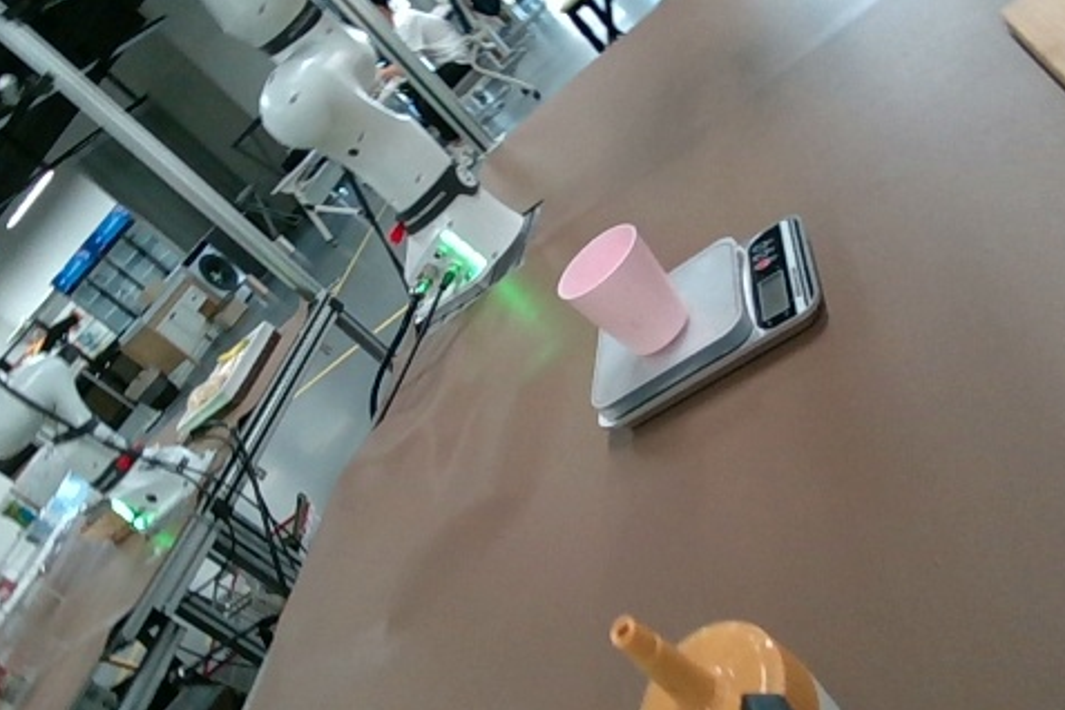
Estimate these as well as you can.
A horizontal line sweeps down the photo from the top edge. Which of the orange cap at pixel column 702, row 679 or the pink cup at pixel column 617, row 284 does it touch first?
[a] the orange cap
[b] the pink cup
[b] the pink cup
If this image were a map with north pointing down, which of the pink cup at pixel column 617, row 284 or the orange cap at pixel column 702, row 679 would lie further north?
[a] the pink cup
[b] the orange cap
[b] the orange cap
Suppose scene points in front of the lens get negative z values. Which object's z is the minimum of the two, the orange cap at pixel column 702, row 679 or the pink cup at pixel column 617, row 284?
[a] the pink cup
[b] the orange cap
[a] the pink cup
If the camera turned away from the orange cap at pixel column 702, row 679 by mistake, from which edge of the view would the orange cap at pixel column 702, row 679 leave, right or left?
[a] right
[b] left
[a] right
